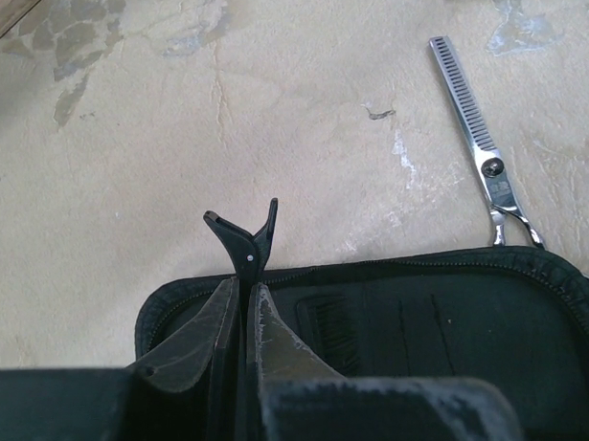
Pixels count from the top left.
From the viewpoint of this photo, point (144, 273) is 8.3 inches away.
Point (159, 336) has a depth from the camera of 7.4 inches.
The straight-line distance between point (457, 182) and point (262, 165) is 3.7 inches.
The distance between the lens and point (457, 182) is 7.9 inches.
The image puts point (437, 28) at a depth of 8.4 inches.
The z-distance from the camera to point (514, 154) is 7.9 inches.
